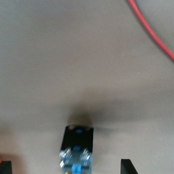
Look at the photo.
remaining stroke from the gripper tips to the green-capped button at (77, 162) ... 0.9 centimeters
L/R offset from the gripper to the green-capped button at (77, 162) ... right 0.9 centimeters
